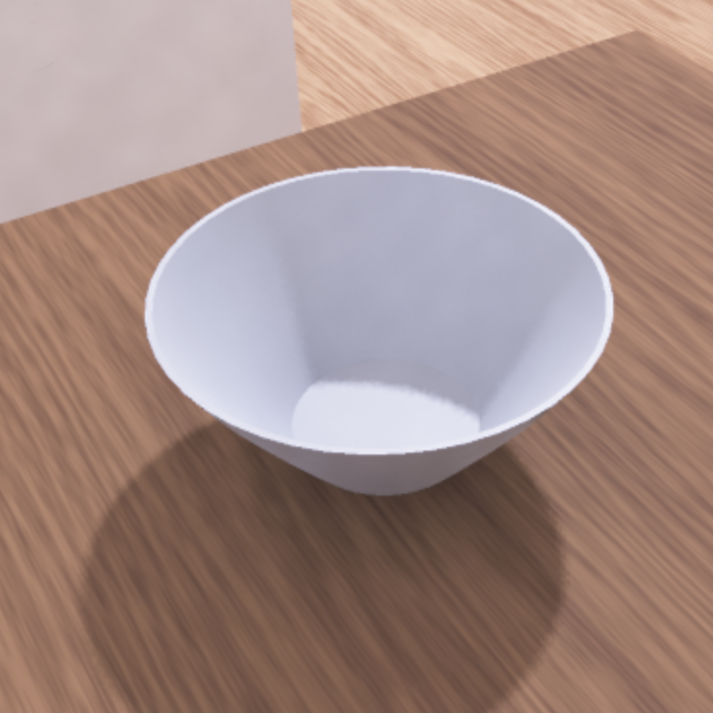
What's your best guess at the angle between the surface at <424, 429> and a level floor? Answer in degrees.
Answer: 0 degrees.
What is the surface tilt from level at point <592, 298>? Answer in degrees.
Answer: 62 degrees.
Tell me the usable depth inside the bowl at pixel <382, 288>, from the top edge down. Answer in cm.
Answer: 4.4 centimetres.
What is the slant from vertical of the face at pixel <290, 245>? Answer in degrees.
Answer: 33 degrees.
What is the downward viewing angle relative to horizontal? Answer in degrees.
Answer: 41 degrees.
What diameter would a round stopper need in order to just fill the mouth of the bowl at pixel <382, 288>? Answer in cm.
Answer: 10.7 centimetres.
